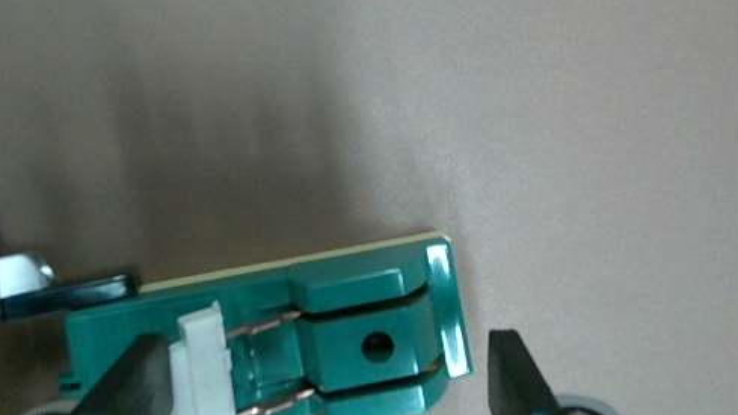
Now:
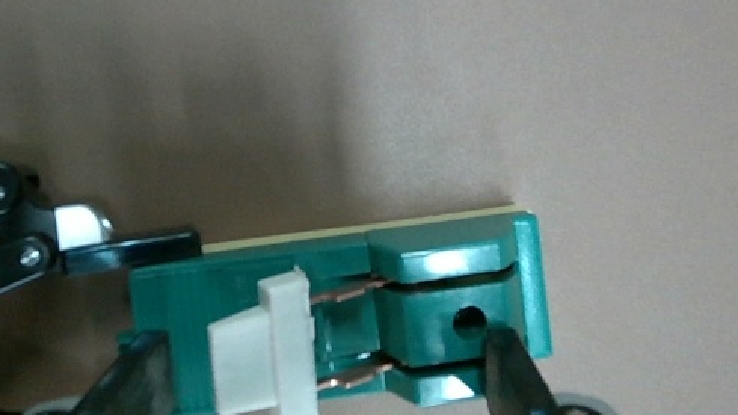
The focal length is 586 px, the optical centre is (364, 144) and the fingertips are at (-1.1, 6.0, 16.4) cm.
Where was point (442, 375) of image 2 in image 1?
[355, 398]
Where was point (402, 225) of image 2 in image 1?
[322, 257]
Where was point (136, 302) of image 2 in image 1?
[72, 344]
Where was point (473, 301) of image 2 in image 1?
[380, 326]
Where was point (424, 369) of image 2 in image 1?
[337, 394]
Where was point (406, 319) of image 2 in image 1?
[318, 346]
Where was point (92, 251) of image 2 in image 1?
[31, 297]
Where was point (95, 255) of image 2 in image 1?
[33, 302]
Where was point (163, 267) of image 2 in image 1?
[98, 309]
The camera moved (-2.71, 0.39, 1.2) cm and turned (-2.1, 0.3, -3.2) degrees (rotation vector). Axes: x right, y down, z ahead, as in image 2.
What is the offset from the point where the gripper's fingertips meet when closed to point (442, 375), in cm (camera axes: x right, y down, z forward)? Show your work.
Match in image 1: (355, 398)
Lens distortion: small
Without the rotation = (355, 398) rotated by (2.1, -0.3, 3.2) degrees = (339, 372)
Disparity in x = 339 - 442 = -103 px
Pixels from centre = 339 - 364 = -25 px
Depth = (focal length * move right - pixels from centre * move ahead) / disparity = (586 * (-2.71) - (-25) * 1.2) / (-103) = (-1588.06 - (-30)) / (-103) = -1558.06 / (-103) = 15.1 cm
Right of the camera = (x - centre x) * depth / focal length = (442 - 364) * 15.1 / 586 = 2.0 cm
Down from the camera = (y - centre y) * depth / focal length = (375 - 144) * 15.1 / 586 = 6.0 cm
From the fingertips = (right, down, depth) - fingertips = (2.0, 6.0, 15.1) - (-1.1, 6.0, 16.4) = (3.1, 0.0, -1.3) cm
Between the fingers? maybe
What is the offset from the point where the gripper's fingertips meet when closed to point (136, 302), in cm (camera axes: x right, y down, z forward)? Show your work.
Match in image 1: (72, 344)
Lens distortion: small
Without the rotation = (72, 344) rotated by (2.1, -0.3, 3.2) degrees = (61, 304)
Disparity in x = 61 - 136 = -75 px
Pixels from centre = 61 - 364 = -303 px
Depth = (focal length * move right - pixels from centre * move ahead) / disparity = (586 * (-2.71) - (-303) * 1.2) / (-75) = (-1588.06 - (-363.6)) / (-75) = -1224.46 / (-75) = 16.3 cm
Right of the camera = (x - centre x) * depth / focal length = (136 - 364) * 16.3 / 586 = -6.3 cm
Down from the camera = (y - centre y) * depth / focal length = (302 - 144) * 16.3 / 586 = 4.4 cm
From the fingertips = (right, down, depth) - fingertips = (-6.3, 4.4, 16.3) - (-1.1, 6.0, 16.4) = (-5.2, -1.6, -0.1) cm
Between the fingers? no
